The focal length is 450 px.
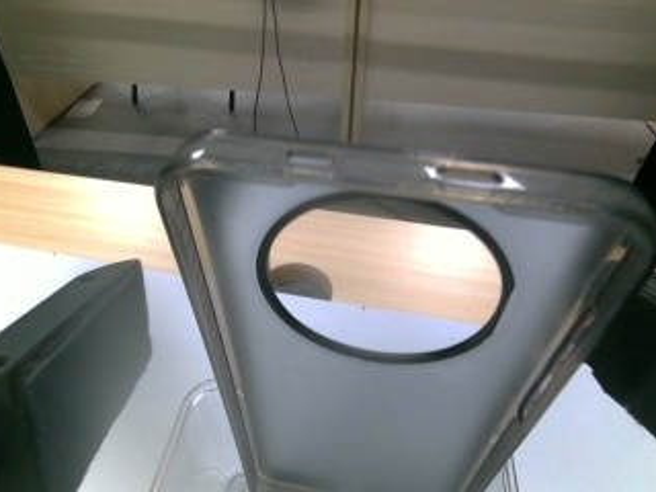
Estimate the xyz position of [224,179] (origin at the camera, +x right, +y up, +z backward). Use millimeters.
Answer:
(-17, 11, -71)

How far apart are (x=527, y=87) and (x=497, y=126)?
51.9 centimetres

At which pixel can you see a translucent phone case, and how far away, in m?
[382,339], 0.240 m

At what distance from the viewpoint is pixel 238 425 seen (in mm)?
141

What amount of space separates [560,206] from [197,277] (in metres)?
0.066

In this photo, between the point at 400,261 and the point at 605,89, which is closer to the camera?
the point at 400,261

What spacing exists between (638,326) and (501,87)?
1.326 meters

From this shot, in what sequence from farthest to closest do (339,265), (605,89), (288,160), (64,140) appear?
1. (64,140)
2. (605,89)
3. (339,265)
4. (288,160)

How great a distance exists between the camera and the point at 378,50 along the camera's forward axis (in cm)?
122.3

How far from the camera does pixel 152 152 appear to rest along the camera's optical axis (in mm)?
1596

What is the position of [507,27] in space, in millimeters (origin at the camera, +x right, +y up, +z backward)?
(459, 559, -1137)

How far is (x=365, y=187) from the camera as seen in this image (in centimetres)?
6.9

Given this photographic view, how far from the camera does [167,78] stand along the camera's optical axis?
53.16 inches

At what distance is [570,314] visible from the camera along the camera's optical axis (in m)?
0.077

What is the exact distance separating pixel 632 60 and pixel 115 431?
141.8 centimetres

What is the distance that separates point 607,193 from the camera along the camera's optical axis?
0.065m

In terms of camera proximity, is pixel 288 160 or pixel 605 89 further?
pixel 605 89

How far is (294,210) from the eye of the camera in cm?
7.5
